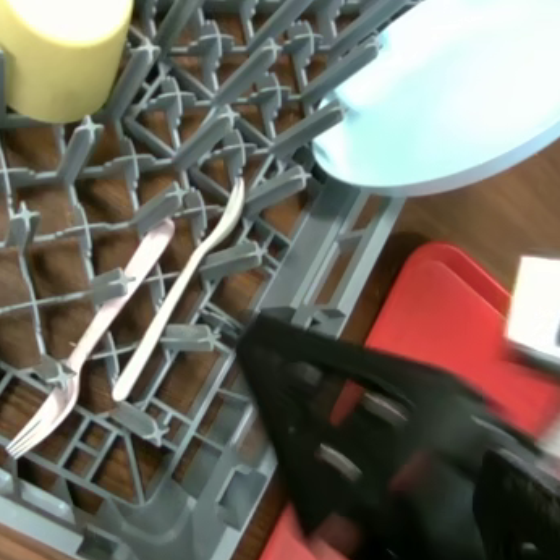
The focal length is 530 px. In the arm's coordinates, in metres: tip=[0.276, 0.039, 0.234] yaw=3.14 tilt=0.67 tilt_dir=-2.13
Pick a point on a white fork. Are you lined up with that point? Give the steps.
White fork: pixel (65, 392)
Spot straight below the gripper: (71, 382)
Offset right in the image: about -0.002 m
Offset up in the image: about -0.006 m
Image right, in the arm's axes = (cos(yaw), sin(yaw)) = (cos(3.14), sin(3.14)) = (-1.000, 0.002)
Image up, in the arm's axes = (-sin(yaw), cos(yaw)) = (-0.002, -1.000)
Move = offset right * image right + offset up * image up = -0.002 * (-1.000, 0.002) + (-0.006) * (-0.002, -1.000) = (0.002, 0.006) m
Target = tip + move = (0.276, 0.039) + (0.002, 0.006) = (0.278, 0.045) m
Distance to move = sqrt(0.002^2 + 0.006^2) = 0.006 m
Lined up (within 0.02 m)? 0.006 < 0.02, so yes
